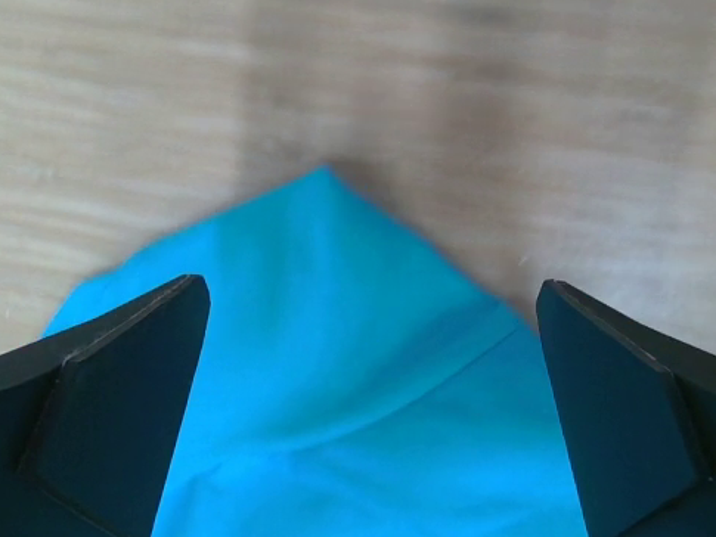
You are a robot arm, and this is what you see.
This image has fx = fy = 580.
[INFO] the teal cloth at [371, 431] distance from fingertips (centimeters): 8.0
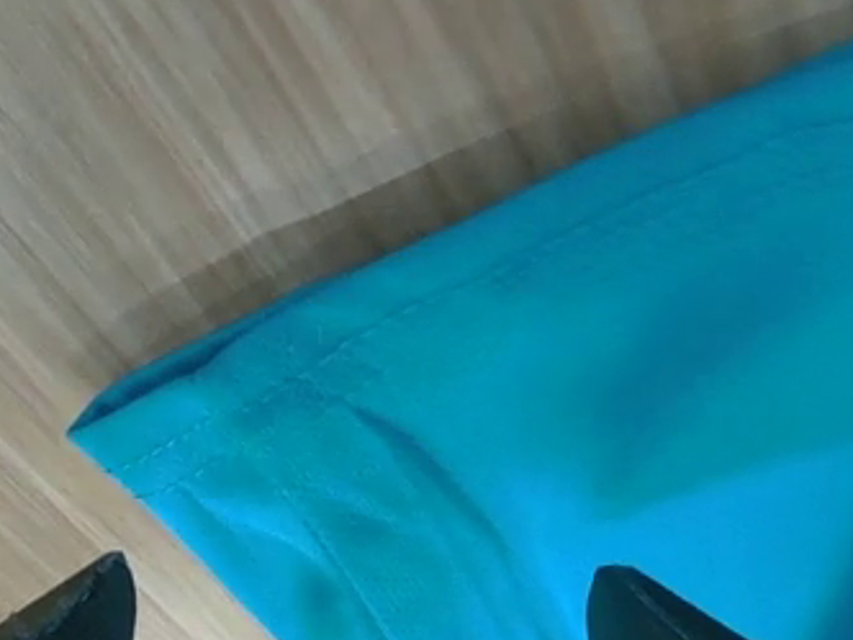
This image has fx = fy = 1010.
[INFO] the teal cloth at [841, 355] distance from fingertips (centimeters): 7.4
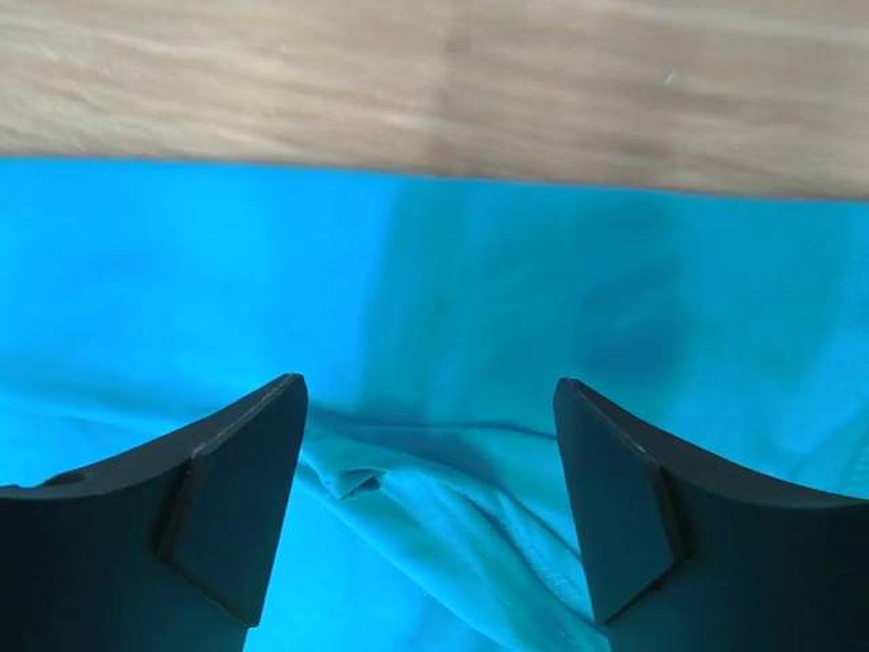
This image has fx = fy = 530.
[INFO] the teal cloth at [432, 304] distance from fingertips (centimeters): 4.4
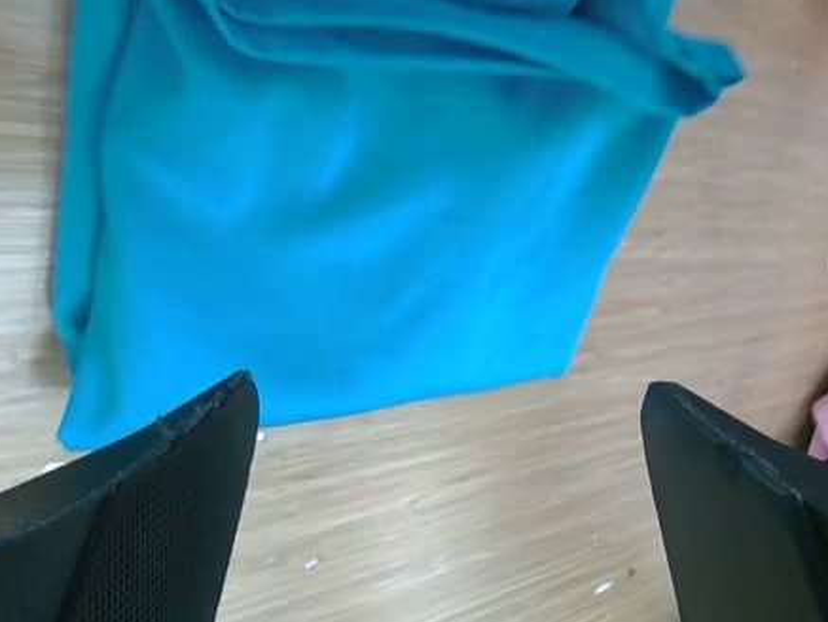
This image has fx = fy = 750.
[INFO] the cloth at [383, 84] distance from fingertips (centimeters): 11.0
